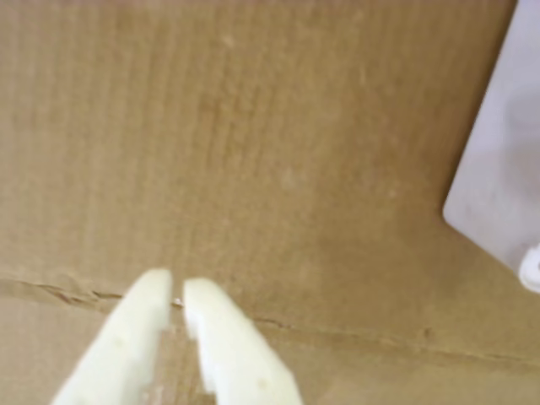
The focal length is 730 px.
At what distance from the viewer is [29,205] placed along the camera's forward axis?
7.33 inches

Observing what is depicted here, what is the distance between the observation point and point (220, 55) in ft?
0.564

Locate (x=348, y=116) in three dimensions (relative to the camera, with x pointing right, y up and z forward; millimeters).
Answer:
(21, 20, 187)

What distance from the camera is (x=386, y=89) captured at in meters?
0.184

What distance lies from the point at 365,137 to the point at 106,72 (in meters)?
0.068

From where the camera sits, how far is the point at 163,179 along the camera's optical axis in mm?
188

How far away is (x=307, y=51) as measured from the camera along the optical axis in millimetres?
174

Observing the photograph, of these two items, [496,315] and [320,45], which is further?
[496,315]

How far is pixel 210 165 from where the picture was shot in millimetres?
188

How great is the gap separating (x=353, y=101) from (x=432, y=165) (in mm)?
31

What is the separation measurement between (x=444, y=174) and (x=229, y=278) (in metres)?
0.066

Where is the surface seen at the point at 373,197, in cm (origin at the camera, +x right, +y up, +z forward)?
(2.9, 0.0, 19.6)

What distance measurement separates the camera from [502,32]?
179mm

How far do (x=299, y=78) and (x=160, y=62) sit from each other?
34mm

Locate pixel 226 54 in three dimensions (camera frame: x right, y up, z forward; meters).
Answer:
(-0.010, 0.034, 0.172)

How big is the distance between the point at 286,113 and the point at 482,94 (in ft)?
0.169

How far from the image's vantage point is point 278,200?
0.635ft

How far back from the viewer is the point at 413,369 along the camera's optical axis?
0.715ft
